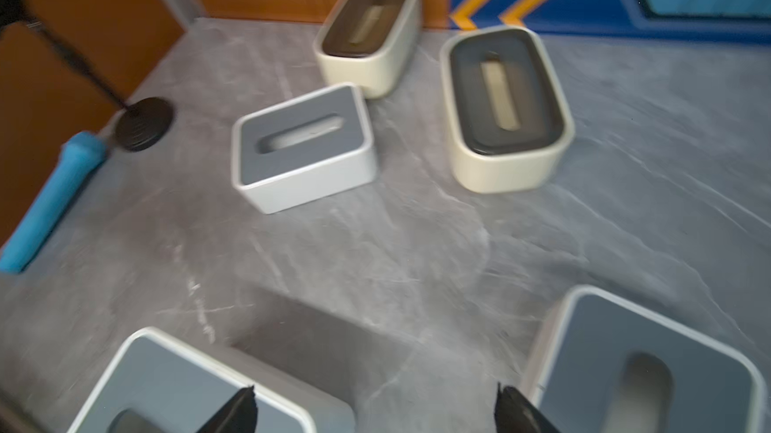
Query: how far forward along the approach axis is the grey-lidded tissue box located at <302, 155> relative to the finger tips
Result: 0.309m
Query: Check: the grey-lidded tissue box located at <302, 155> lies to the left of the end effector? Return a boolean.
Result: True
